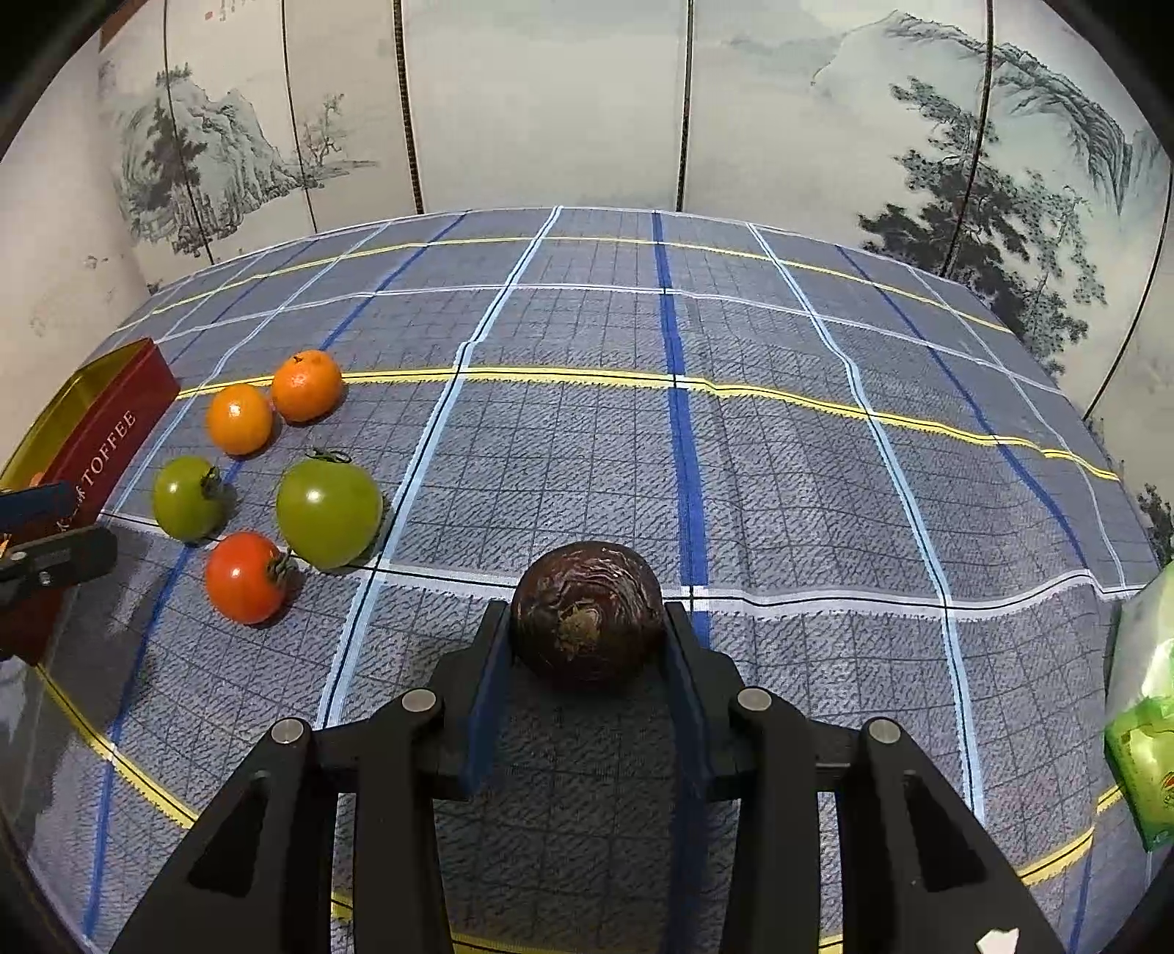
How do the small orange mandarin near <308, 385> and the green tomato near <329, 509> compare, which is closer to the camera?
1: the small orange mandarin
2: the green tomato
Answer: 2
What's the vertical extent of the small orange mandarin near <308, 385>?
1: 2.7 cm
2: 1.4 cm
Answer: 1
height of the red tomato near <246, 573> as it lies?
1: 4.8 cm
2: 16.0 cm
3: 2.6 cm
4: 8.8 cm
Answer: 3
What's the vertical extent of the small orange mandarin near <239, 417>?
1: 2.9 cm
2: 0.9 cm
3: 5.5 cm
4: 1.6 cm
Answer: 1
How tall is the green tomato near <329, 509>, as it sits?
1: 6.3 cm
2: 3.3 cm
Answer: 2
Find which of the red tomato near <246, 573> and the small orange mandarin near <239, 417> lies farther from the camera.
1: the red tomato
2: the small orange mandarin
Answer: 2
